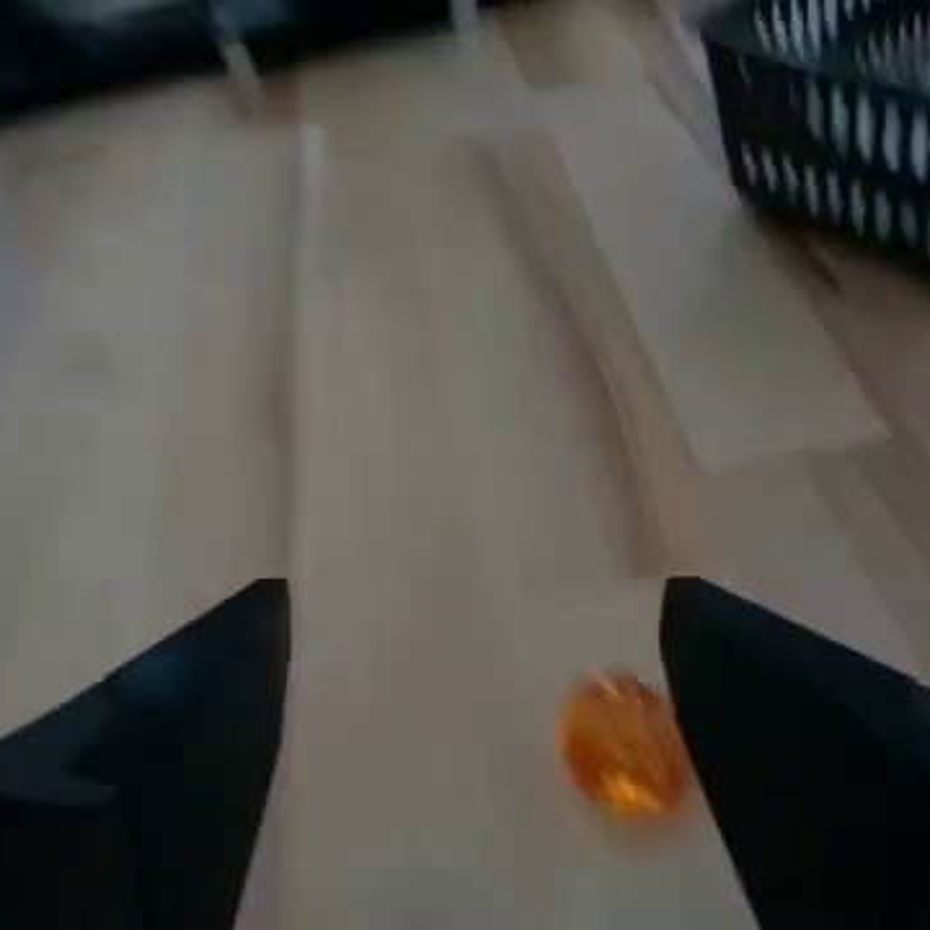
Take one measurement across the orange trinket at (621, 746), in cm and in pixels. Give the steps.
Real size ≈ 2.7 cm
Edges: (597, 672), (646, 821)
Apparent size = sqrt((646 - 597)^2 + (821 - 672)^2) = 157 px
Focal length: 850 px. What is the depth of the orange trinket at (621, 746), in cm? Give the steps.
Depth = focal length * real size / apparent size = 850 * 2.7 / 157 = 14.6 cm
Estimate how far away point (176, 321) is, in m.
0.268
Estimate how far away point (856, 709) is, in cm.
7.0
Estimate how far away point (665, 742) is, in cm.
14.6
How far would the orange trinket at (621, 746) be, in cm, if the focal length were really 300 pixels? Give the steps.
Depth = focal length * real size / apparent size = 300 * 2.7 / 157 = 5.2 cm
